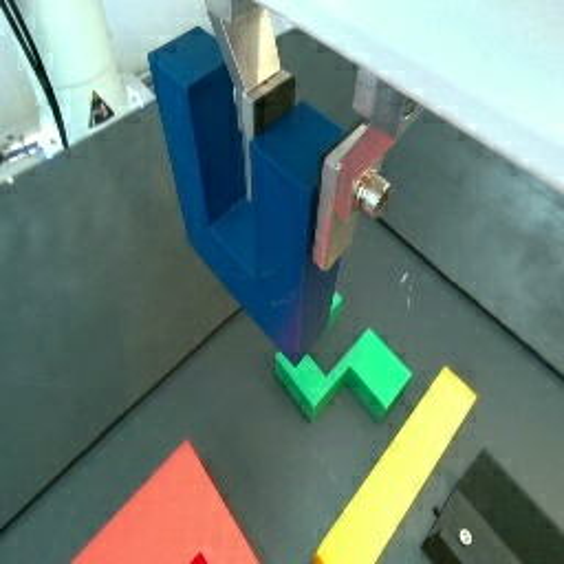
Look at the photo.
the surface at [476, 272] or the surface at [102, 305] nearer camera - The surface at [102, 305].
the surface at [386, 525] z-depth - 292mm.
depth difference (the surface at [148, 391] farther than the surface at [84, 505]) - 56mm.
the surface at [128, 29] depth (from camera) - 748mm.
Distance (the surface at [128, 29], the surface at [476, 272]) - 772mm.
